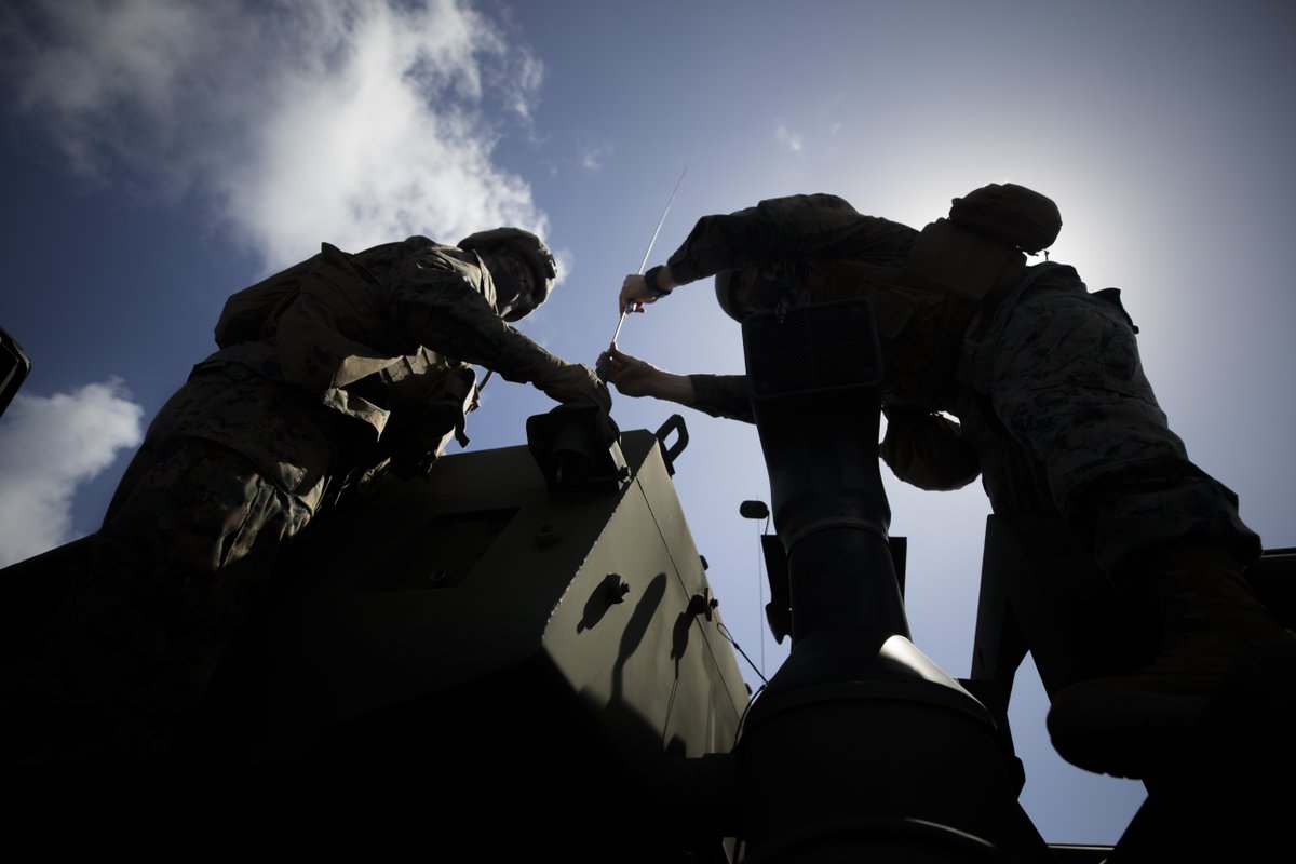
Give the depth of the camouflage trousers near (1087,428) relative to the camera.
About 126.5 centimeters.
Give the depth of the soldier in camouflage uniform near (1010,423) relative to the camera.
About 143.9 centimeters.
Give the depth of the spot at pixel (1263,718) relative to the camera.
About 71.8 centimeters.
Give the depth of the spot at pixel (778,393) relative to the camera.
About 161.4 centimeters.
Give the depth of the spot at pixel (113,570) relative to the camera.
About 126.8 centimeters.
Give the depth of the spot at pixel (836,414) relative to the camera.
About 160.4 centimeters.
